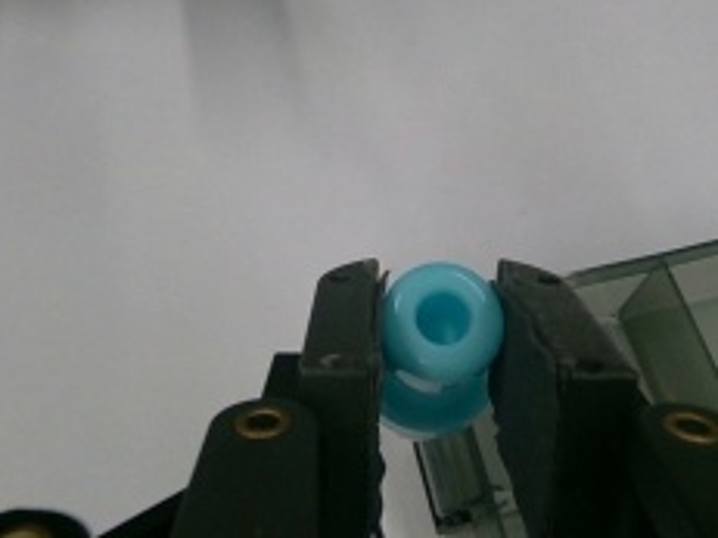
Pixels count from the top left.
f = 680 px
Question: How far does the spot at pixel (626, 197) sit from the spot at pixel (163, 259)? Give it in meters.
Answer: approx 0.163 meters

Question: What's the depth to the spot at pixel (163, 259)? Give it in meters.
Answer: The spot at pixel (163, 259) sits about 0.228 meters away.

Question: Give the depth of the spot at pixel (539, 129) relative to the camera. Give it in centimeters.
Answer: I'd say 25.3 centimeters.

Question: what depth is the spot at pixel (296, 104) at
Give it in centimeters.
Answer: 25.8 centimeters, roughly.

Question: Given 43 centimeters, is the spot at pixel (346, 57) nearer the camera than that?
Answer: Yes

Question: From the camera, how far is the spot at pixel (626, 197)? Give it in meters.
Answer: Roughly 0.238 meters from the viewpoint.

